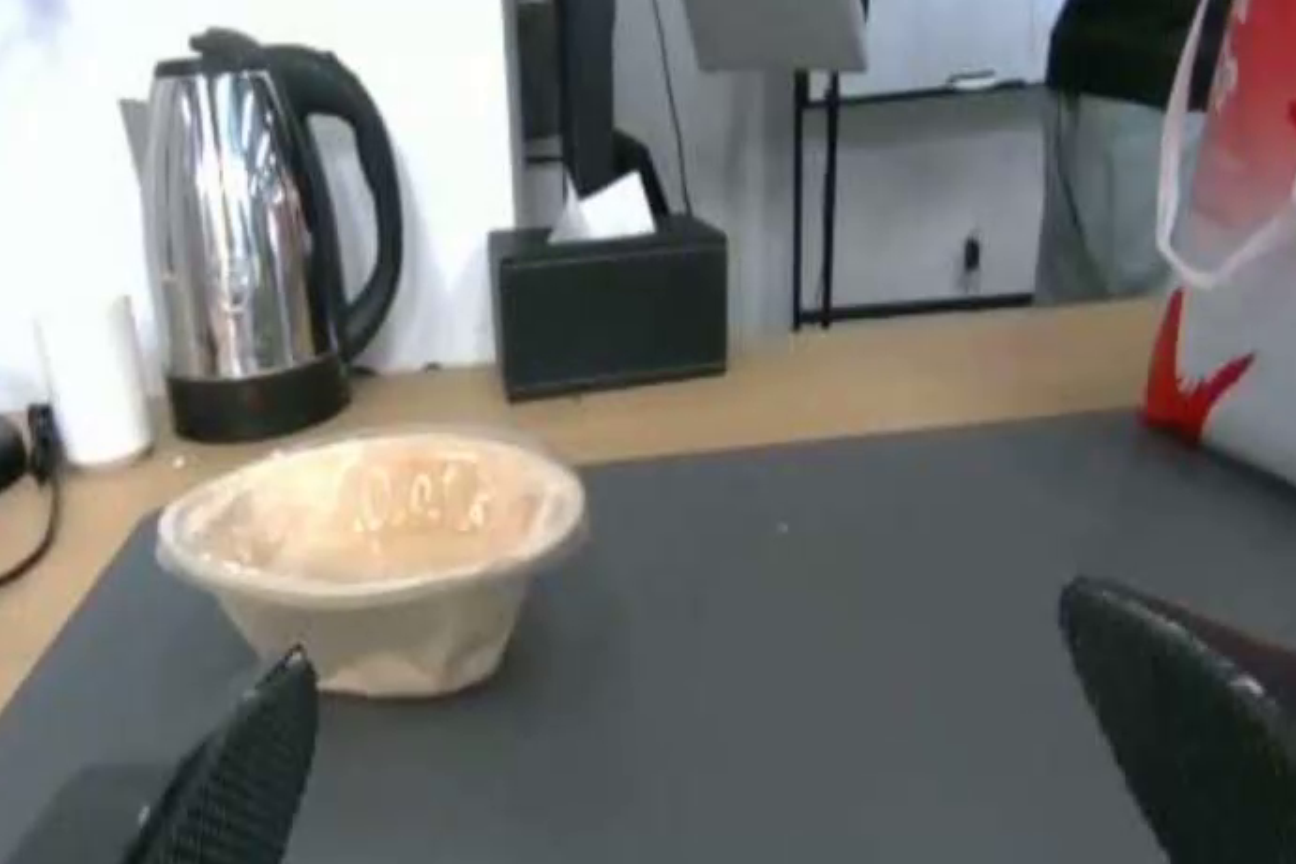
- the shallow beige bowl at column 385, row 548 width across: 16.8 cm
